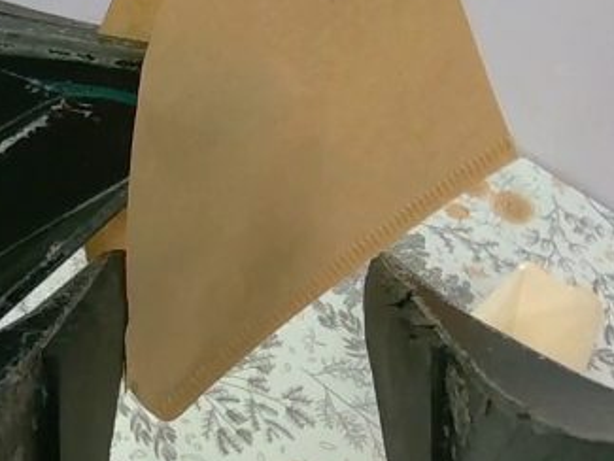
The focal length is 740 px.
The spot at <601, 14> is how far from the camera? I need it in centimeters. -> 62.6 centimeters
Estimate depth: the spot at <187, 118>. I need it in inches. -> 5.2 inches
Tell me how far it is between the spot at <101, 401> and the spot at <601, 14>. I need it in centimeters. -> 61.3 centimeters
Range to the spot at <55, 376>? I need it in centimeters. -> 9.5 centimeters
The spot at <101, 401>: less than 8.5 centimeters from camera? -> Nope
